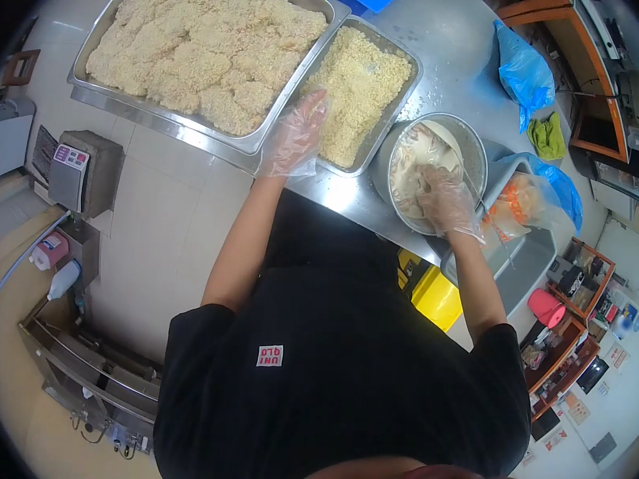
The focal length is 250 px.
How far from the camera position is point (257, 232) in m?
0.36

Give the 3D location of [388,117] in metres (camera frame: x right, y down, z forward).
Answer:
(0.133, -0.243, 0.432)

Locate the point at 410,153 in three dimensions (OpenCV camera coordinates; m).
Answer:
(0.178, -0.172, 0.445)

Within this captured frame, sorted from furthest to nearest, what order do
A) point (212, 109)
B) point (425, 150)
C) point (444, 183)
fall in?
point (425, 150) > point (444, 183) > point (212, 109)

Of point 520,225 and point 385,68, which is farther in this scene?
point 520,225

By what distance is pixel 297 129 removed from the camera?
1.134 feet

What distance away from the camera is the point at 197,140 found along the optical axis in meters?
0.43

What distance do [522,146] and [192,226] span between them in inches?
67.18

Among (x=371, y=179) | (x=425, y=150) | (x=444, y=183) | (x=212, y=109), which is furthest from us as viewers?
(x=371, y=179)

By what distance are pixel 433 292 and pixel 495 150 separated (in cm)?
76.3

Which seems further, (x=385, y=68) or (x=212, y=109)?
(x=385, y=68)

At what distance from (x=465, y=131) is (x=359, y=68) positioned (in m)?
0.25

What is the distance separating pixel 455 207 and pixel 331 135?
0.27m

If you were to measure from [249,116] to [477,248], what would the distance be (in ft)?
1.47

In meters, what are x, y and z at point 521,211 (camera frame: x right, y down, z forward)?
(0.512, -0.075, 0.465)

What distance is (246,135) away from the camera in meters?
0.36

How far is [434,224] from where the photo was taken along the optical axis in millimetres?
411

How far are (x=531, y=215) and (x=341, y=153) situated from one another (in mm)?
517

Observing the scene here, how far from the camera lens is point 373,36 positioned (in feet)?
1.18

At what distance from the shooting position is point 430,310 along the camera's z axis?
1.11m

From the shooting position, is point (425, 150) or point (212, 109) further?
point (425, 150)

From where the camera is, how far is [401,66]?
39.9 cm

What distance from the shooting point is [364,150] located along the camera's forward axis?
471 mm
